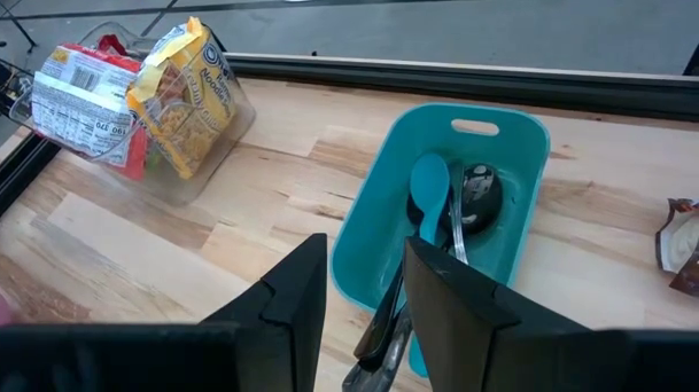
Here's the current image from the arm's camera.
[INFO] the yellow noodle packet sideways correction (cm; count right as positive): -14.6
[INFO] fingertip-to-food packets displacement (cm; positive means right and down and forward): -25.0, -1.0, +26.8
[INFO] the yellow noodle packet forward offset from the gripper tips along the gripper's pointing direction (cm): 26.2
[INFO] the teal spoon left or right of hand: right
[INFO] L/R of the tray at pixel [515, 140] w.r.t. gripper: right
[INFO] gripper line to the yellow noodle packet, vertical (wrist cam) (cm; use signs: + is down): -2.1
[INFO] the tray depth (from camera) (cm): 25.8
